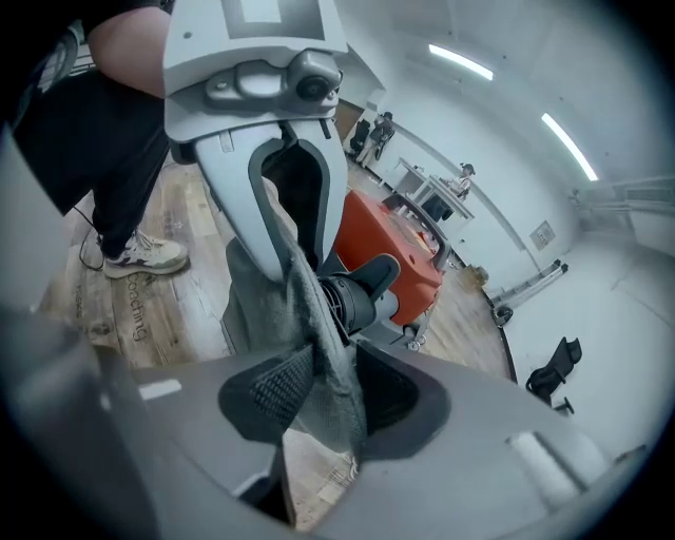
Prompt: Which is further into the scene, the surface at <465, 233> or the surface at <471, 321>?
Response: The surface at <465, 233>.

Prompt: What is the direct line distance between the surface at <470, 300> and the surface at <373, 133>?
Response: 440 cm.

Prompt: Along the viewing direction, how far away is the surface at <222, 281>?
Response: 44 cm.

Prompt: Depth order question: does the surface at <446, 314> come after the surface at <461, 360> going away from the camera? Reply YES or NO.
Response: YES.

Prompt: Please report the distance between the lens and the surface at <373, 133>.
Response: 347 cm.

